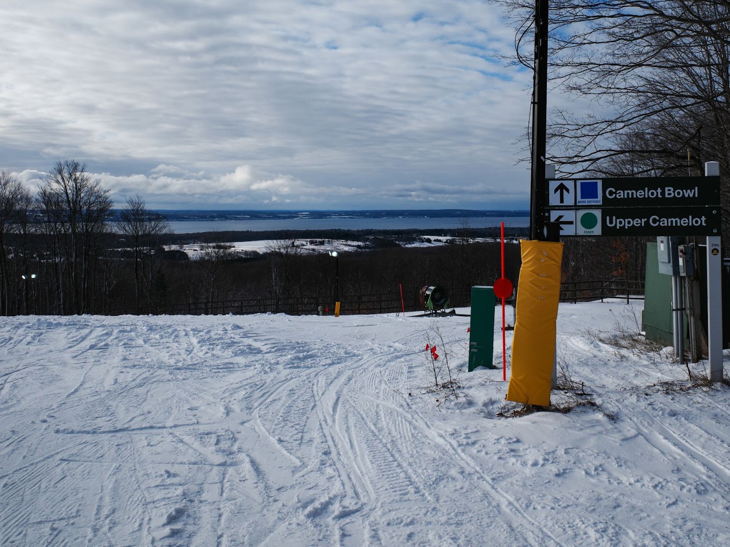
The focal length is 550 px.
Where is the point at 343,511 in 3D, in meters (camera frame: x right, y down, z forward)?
(-0.17, 1.85, 4.27)

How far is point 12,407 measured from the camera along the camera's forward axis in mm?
7379

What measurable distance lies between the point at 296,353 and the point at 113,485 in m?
6.69

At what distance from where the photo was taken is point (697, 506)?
4.28 m

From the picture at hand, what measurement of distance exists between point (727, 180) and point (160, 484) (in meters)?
14.3

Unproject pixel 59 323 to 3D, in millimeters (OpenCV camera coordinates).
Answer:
(-8799, 1445, 15773)

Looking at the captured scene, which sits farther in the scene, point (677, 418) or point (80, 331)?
point (80, 331)

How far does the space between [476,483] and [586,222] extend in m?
3.85

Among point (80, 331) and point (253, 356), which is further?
point (80, 331)

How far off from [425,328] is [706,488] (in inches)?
477

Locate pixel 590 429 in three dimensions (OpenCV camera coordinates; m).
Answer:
(2.39, 1.66, 5.87)

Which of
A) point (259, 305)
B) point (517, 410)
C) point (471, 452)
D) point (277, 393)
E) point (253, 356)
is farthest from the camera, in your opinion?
point (259, 305)

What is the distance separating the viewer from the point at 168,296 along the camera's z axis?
6483 cm

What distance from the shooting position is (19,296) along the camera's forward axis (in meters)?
59.7

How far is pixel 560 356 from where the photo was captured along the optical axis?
9989 millimetres

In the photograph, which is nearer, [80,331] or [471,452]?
[471,452]

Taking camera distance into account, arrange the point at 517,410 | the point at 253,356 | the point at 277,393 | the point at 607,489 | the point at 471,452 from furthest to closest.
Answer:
1. the point at 253,356
2. the point at 277,393
3. the point at 517,410
4. the point at 471,452
5. the point at 607,489

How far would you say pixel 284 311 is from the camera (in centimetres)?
5215

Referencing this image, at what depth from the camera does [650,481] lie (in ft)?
15.6

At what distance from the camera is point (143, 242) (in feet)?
204

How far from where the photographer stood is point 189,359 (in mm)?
10849

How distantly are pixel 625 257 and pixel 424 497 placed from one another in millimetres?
48571

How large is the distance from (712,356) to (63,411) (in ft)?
28.0
